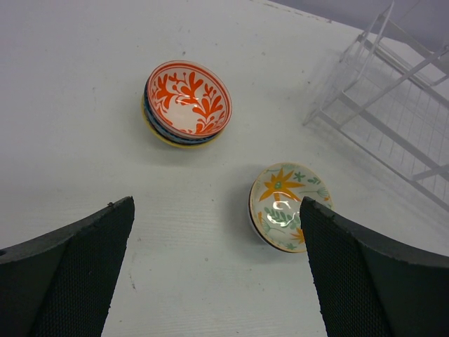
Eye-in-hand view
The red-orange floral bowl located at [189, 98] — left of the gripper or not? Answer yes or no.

yes

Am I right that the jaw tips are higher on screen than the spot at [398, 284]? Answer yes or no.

yes

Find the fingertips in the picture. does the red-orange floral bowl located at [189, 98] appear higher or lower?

higher

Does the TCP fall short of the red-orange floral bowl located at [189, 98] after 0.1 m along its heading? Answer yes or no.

yes

